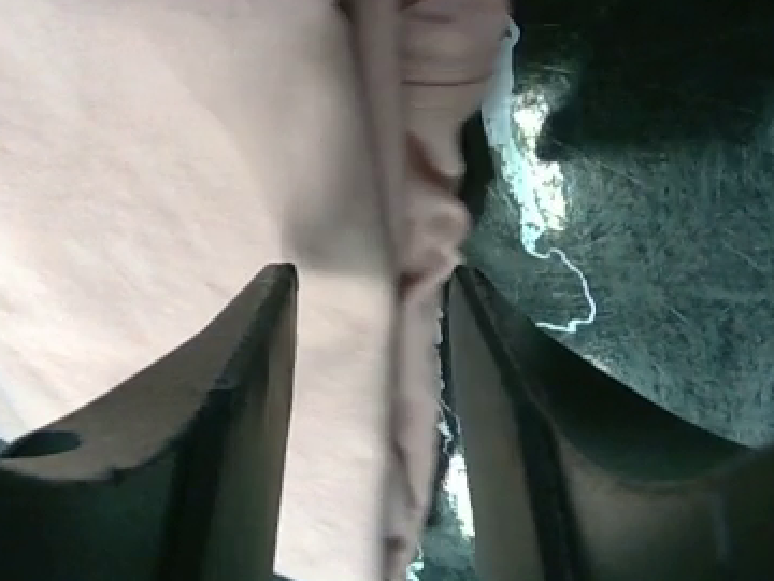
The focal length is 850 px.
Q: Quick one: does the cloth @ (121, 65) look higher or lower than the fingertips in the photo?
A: higher
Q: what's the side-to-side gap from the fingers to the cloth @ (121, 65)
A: left by 45 millimeters
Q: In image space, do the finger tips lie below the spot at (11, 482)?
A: no
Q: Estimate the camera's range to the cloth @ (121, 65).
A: about 154 millimeters
